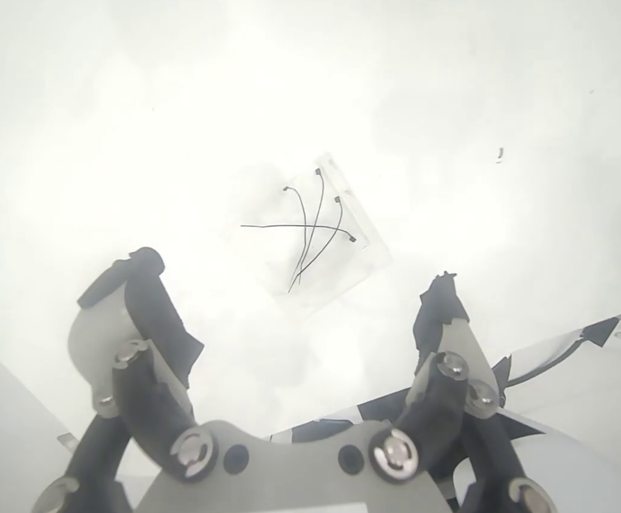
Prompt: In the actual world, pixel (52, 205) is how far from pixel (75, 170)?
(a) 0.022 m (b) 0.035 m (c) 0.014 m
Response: (b) 0.035 m

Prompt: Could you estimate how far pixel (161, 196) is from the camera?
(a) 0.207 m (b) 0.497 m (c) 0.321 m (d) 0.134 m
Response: (a) 0.207 m

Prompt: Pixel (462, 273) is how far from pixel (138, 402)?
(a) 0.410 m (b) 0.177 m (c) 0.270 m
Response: (c) 0.270 m

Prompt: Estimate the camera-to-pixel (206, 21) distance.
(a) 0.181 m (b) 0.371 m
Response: (a) 0.181 m

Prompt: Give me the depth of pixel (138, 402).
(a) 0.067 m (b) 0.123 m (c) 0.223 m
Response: (a) 0.067 m

